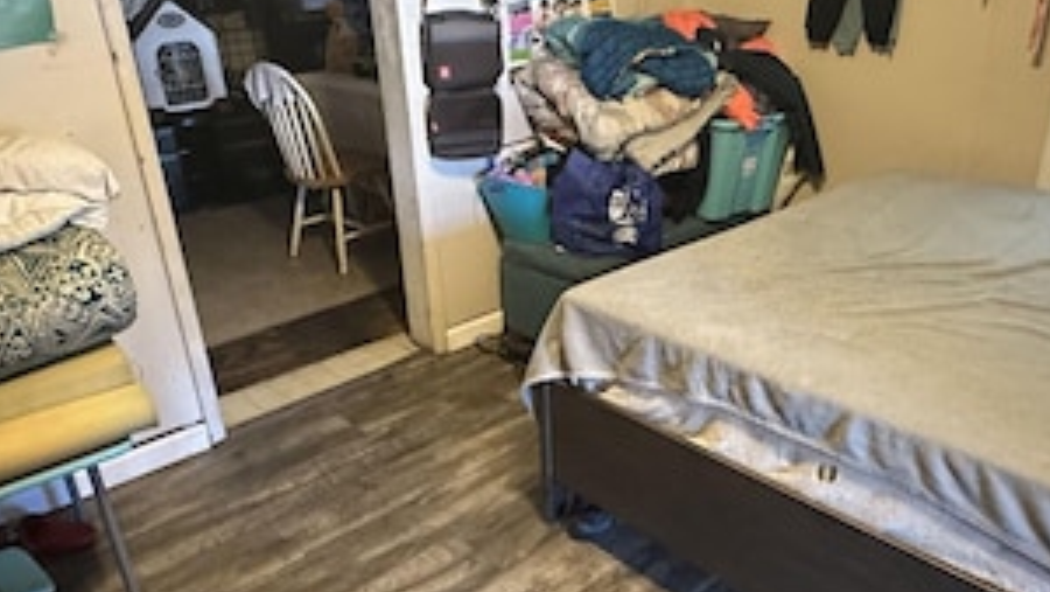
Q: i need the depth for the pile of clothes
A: 2.78 metres
